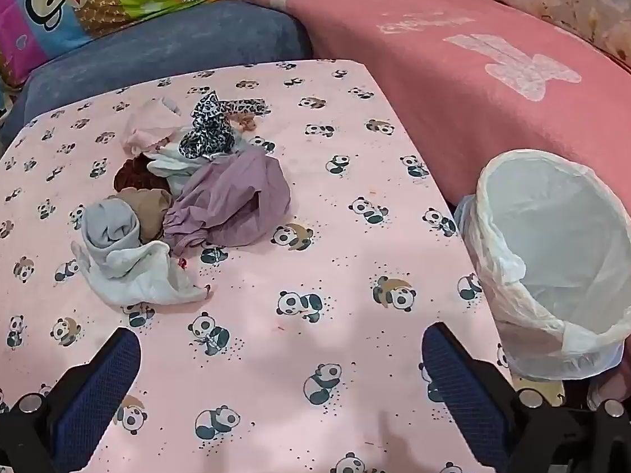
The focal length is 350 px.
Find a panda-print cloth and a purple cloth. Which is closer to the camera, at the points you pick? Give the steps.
Panda-print cloth: pixel (281, 441), depth ~ 19.6 cm
Purple cloth: pixel (235, 199), depth ~ 25.8 cm
Comparison: 19.6 < 25.8
Closer to the camera: panda-print cloth
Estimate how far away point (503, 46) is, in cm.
48.7
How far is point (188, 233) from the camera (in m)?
0.280
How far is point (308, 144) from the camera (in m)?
0.381
